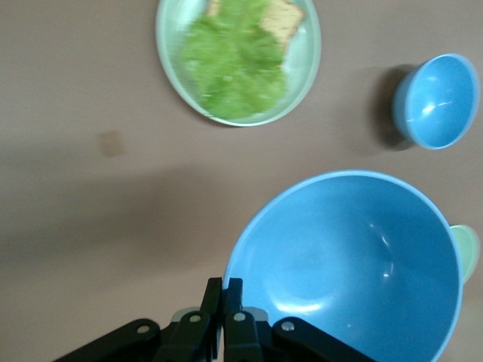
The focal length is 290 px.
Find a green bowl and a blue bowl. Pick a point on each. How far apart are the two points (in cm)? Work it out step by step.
Green bowl: at (175, 15), depth ≈ 32.6 cm
Blue bowl: at (349, 253), depth ≈ 18.5 cm
Offset in the image plane ≈ 27.4 cm
Depth offset = 32.6 - 18.5 = 14.1 cm
Straight-line distance = √(offset in the image plane² + depth offset²) = √(27.4² + 14.1²) = 30.8 cm
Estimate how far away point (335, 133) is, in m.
0.441
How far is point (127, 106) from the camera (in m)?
0.344
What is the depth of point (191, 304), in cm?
42.5
